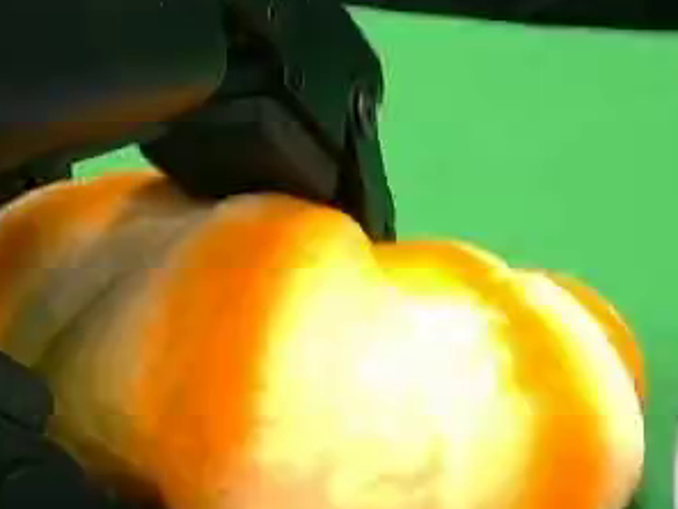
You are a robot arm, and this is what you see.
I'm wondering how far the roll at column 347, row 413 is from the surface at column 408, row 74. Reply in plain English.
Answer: The straight-line distance between the surface at column 408, row 74 and the roll at column 347, row 413 is 29.8 cm.
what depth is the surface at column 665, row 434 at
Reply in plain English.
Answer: The z-distance from the camera to the surface at column 665, row 434 is 18.5 cm.
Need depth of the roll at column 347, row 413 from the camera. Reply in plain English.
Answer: Along the camera's viewing axis, the roll at column 347, row 413 is 10.8 cm out.
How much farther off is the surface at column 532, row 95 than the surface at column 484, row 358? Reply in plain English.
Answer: The front-to-back separation from the surface at column 484, row 358 back to the surface at column 532, row 95 is 24.5 cm.
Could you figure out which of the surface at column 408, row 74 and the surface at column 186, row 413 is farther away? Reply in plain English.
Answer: Between the surface at column 186, row 413 and the surface at column 408, row 74, the one that lies farther from the camera is the surface at column 408, row 74.
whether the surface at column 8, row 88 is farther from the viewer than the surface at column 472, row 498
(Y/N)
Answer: N.
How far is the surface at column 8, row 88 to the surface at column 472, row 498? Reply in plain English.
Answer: Going straight from the surface at column 8, row 88 to the surface at column 472, row 498 covers 7.5 cm.
